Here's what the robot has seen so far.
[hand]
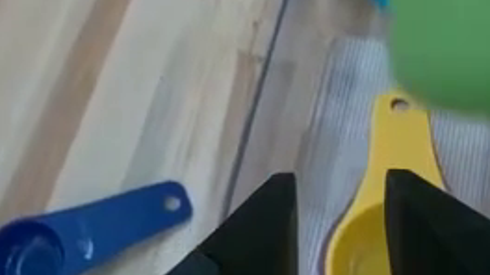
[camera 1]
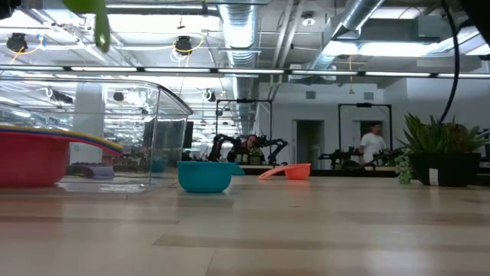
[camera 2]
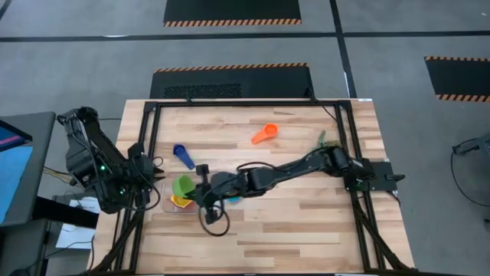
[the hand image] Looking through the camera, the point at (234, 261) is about 3 inches away.
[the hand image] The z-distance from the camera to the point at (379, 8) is 16 inches.
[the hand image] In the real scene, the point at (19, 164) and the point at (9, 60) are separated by 3 inches, point to point.
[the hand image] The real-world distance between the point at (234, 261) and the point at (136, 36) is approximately 15 inches.
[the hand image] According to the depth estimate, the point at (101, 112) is 17 inches from the camera.
